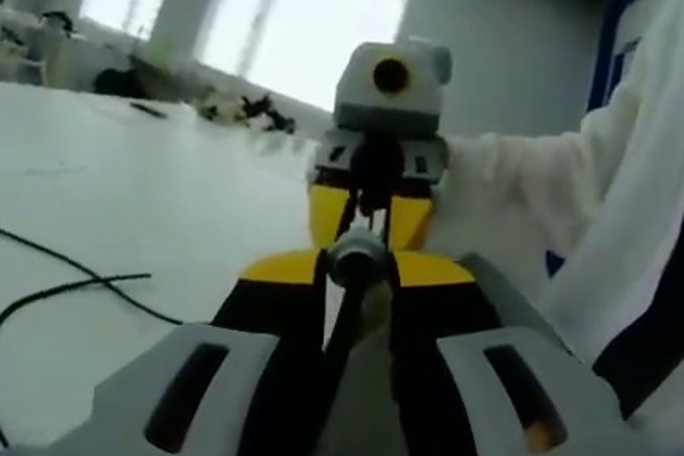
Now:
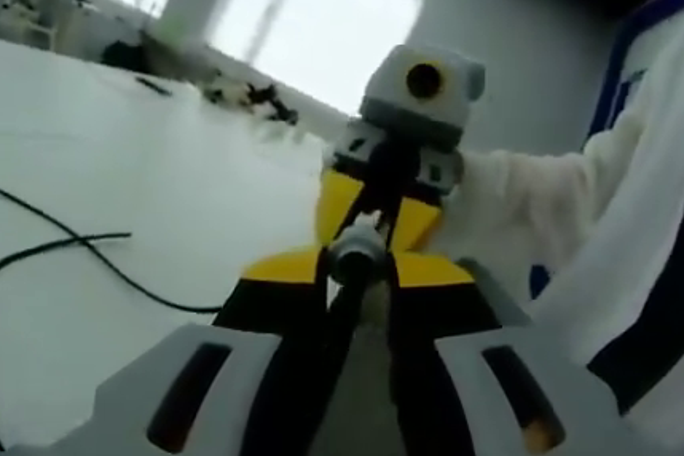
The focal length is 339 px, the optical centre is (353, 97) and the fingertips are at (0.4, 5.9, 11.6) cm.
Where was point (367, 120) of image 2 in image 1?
[341, 126]
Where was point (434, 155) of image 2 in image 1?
[417, 146]
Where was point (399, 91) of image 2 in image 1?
[368, 91]
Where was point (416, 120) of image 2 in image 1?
[391, 115]
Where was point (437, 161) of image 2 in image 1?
[421, 152]
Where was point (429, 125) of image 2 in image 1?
[405, 117]
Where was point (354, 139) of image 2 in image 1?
[334, 148]
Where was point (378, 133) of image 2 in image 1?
[356, 136]
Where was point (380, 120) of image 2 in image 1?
[354, 123]
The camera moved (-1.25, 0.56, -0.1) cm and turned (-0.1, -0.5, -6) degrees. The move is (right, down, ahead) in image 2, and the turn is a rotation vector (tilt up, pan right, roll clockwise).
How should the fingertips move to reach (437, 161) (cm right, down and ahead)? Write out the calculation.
Same point in image 1: (421, 152)
Lens distortion: too large to triangulate
Depth ≈ 22.3 cm
Right of the camera ≈ 5.7 cm
Down from the camera ≈ 4.4 cm
Offset = (right, down, depth) - fingertips = (5.7, 4.4, 22.3) - (0.4, 5.9, 11.6) = (5.3, -1.5, 10.7) cm
Is that point where the fingertips would close? no
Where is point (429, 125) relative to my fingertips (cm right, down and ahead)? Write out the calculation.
Same point in image 1: (405, 117)
Lens distortion: too large to triangulate
Depth ≈ 23.9 cm
Right of the camera = (x - centre x) · depth / focal length = (429 - 353) · 23.9 / 339 = 5.4 cm
Down from the camera = (y - centre y) · depth / focal length = (125 - 97) · 23.9 / 339 = 2.0 cm
Offset = (right, down, depth) - fingertips = (5.4, 2.0, 23.9) - (0.4, 5.9, 11.6) = (5.0, -3.9, 12.3) cm
Is that point where the fingertips would close? no
